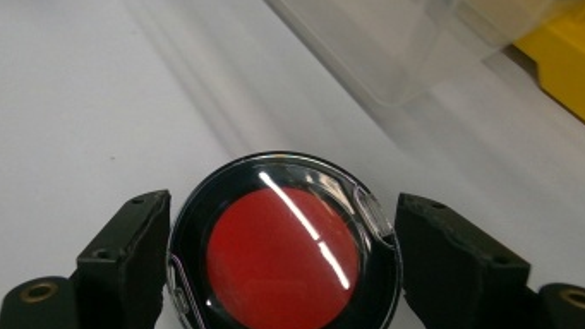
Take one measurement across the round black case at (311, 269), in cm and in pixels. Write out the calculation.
Real span ≈ 5.0 cm
Edges: (168, 269), (400, 269)
Span in pixels = 400 − 168 = 232 px
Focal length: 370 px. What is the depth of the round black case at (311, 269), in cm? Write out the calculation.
Depth = focal length × real span ÷ span in pixels = 370 × 5.0 ÷ 232 = 8.0 cm
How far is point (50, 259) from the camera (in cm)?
13.9
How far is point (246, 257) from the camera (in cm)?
8.2
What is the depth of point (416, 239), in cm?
8.4
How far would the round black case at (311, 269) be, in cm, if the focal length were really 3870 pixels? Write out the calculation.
Depth = focal length × real span ÷ span in pixels = 3870 × 5.0 ÷ 232 = 83.4 cm
